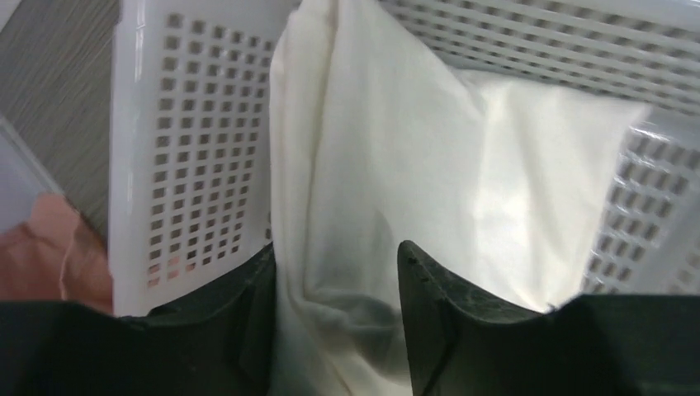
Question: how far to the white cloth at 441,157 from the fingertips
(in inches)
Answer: 3.3 in.

